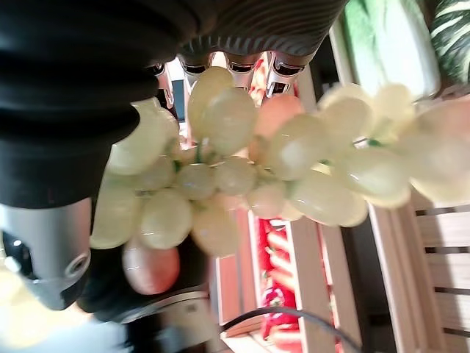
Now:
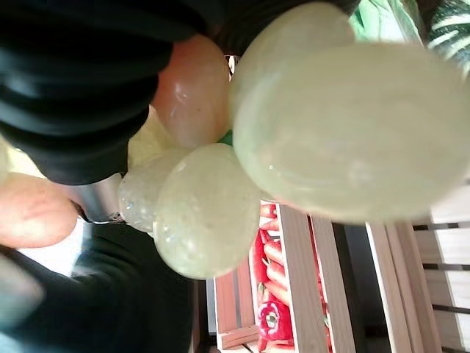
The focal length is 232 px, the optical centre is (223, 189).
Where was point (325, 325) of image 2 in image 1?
[329, 309]
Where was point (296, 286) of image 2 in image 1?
[301, 269]
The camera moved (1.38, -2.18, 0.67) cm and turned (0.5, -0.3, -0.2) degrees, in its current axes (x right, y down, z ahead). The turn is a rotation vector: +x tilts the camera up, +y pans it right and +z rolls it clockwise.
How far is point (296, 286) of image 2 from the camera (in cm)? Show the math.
In image 1: (301, 269)
Lens distortion: small
Without the rotation = (301, 269) rotated by (-0.5, 0.3, 0.2) degrees = (302, 272)
Parallax in y = 272 - 286 = -14 px
Pixels from centre = 272 - 189 = 83 px
Depth = (focal length * move down - pixels from centre * move ahead) / parallax = (232 * (-2.18) - 83 * 0.67) / (-14) = (-505.76 - 55.61) / (-14) = -561.37 / (-14) = 40.1 cm
